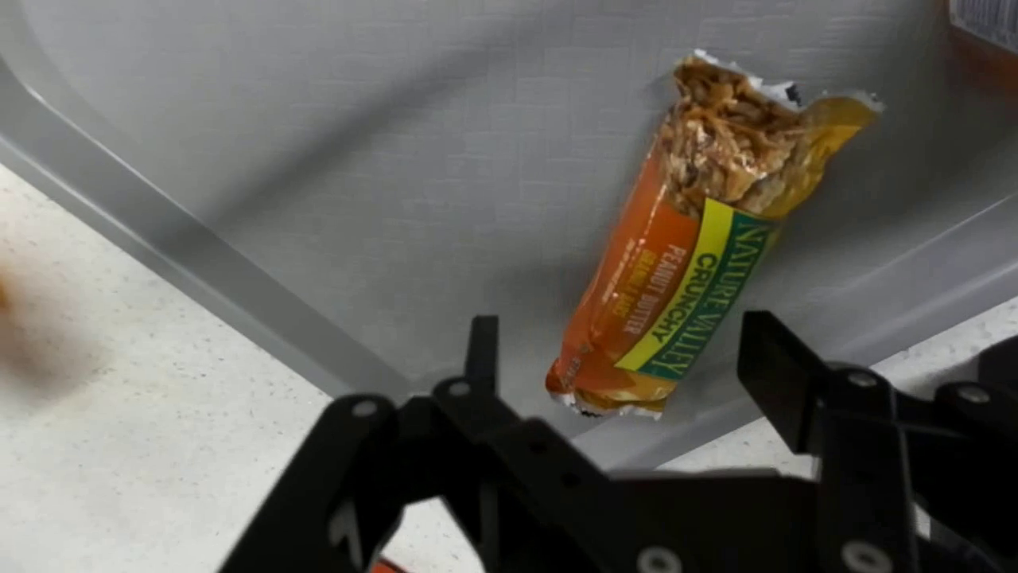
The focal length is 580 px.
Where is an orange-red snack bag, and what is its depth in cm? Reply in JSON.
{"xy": [744, 146], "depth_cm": 15.0}
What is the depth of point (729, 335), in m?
0.211
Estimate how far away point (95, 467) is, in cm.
33.1
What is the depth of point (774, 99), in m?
0.143
